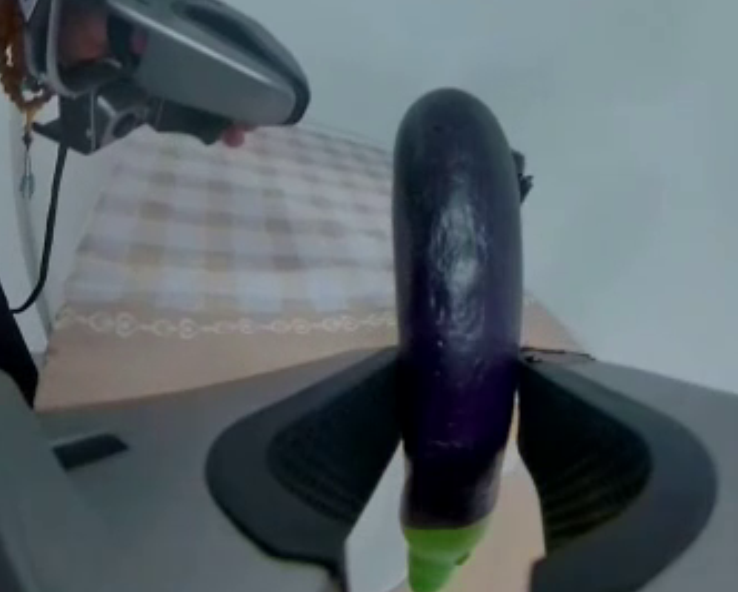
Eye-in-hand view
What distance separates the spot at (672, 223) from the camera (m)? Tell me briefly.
In camera coordinates, the spot at (672, 223) has a depth of 0.340 m.
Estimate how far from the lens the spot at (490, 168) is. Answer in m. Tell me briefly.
The camera is separated from the spot at (490, 168) by 0.092 m.
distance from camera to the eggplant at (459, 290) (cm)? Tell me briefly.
The eggplant at (459, 290) appears at a camera distance of 9.6 cm.
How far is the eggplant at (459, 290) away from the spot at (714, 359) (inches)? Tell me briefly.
From the eggplant at (459, 290) to the spot at (714, 359) it is 18.9 in.
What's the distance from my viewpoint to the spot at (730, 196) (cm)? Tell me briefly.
Relative to the camera, the spot at (730, 196) sits at a depth of 26.4 cm.
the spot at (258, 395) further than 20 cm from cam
No
